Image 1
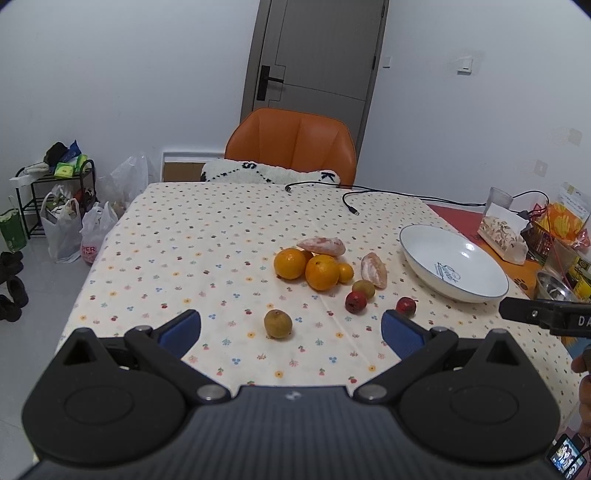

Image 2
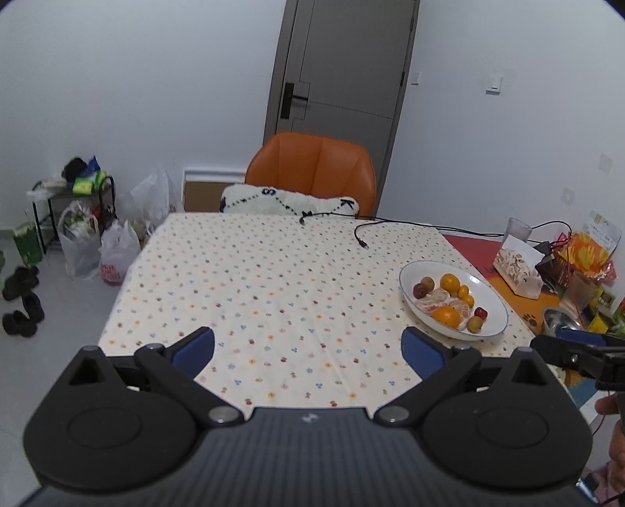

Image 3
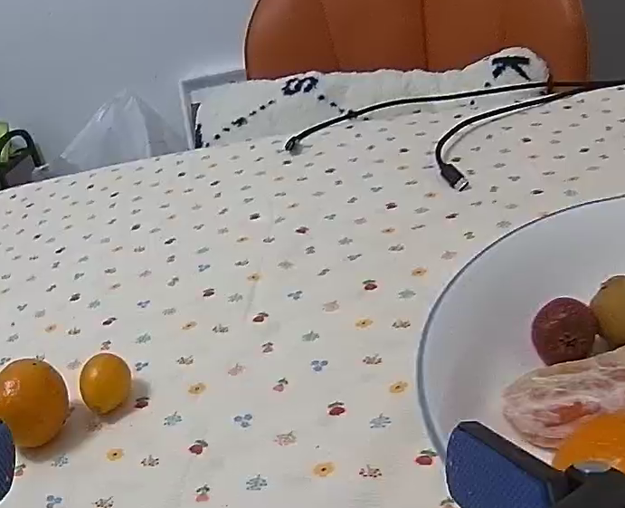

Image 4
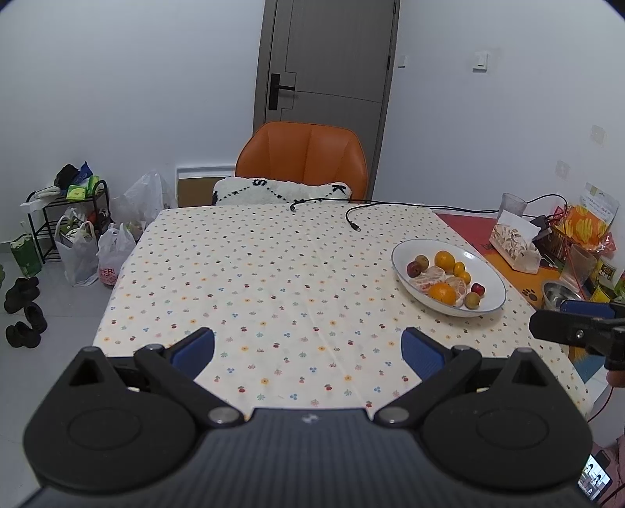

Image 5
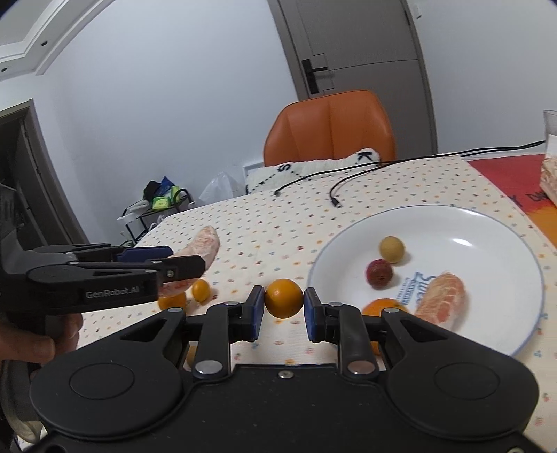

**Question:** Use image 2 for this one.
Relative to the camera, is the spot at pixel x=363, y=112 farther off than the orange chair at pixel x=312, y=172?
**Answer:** yep

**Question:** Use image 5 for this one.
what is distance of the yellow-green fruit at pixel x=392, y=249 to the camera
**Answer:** Around 0.237 m.

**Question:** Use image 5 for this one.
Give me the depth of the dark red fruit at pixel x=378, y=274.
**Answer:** Around 0.219 m.

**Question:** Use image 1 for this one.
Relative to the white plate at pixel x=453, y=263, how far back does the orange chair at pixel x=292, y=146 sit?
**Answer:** The orange chair at pixel x=292, y=146 is farther by 0.567 m.

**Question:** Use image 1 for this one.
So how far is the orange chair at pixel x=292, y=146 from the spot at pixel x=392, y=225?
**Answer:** Roughly 0.605 m.

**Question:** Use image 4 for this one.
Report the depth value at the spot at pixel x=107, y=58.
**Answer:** Roughly 1.107 m from the viewpoint.

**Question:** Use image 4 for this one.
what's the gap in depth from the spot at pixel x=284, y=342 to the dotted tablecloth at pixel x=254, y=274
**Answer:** 0.108 m.

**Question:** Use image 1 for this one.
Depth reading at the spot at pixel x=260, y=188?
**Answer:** It's about 0.592 m away.

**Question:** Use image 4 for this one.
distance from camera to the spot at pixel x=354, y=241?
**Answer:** Approximately 0.560 m.

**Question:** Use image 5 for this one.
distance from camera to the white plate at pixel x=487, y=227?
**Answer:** It's about 0.202 m away.

